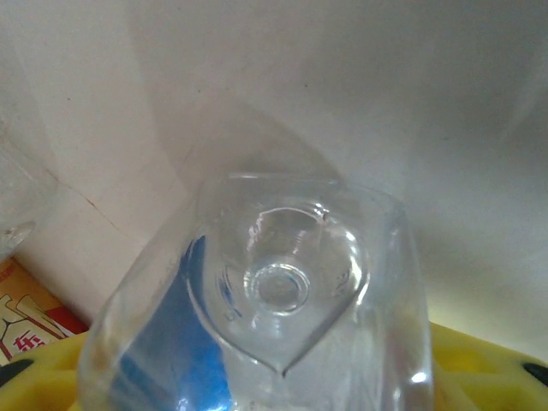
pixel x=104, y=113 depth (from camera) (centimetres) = 8.6
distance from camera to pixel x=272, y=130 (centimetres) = 7.2
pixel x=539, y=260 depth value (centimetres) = 6.6
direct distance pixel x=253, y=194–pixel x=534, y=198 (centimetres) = 5.7
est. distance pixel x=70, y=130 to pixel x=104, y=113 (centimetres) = 1.6
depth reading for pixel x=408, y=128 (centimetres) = 6.1
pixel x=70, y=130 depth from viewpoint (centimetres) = 9.4
